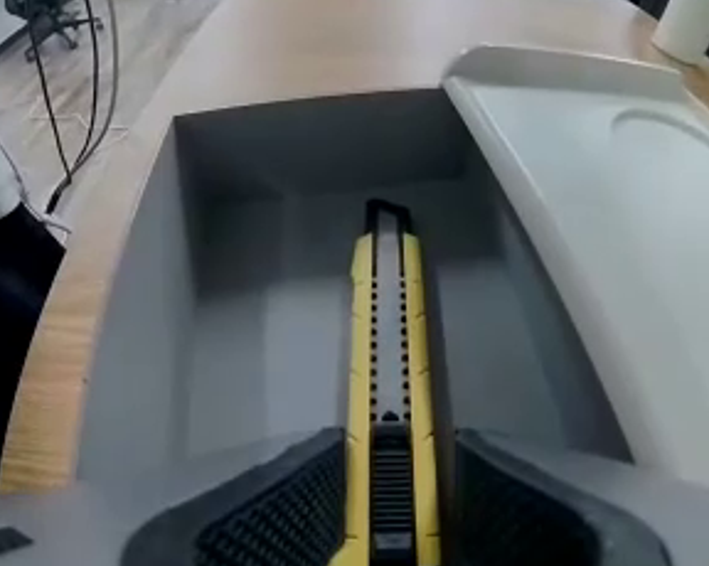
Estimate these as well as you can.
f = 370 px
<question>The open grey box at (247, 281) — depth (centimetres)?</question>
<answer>That's 15.6 centimetres.</answer>
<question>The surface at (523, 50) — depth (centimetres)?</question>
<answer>That's 12.3 centimetres.</answer>
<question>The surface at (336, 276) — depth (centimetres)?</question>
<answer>That's 15.6 centimetres.</answer>
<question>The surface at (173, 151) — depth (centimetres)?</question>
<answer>That's 14.0 centimetres.</answer>
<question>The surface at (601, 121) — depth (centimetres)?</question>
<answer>That's 11.8 centimetres.</answer>
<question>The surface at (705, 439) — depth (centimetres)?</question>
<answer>That's 5.8 centimetres.</answer>
